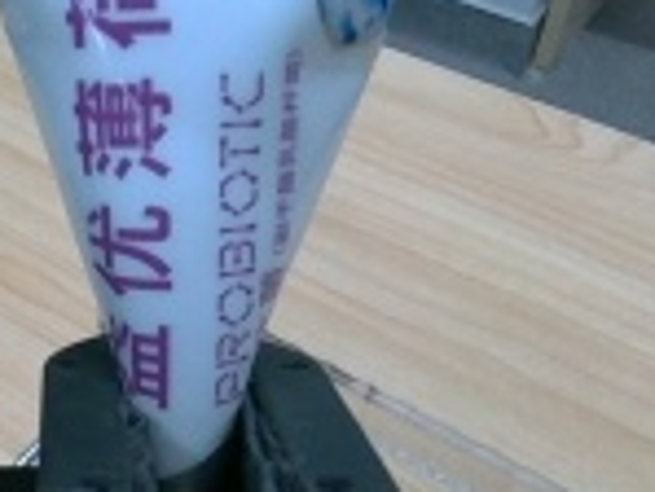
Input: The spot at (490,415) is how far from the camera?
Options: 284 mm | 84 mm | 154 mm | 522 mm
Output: 284 mm
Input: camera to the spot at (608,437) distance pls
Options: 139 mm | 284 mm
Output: 284 mm
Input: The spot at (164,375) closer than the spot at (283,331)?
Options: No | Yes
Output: Yes
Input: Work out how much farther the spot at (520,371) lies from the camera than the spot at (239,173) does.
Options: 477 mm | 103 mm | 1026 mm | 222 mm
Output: 222 mm
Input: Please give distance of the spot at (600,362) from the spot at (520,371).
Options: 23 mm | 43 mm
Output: 23 mm
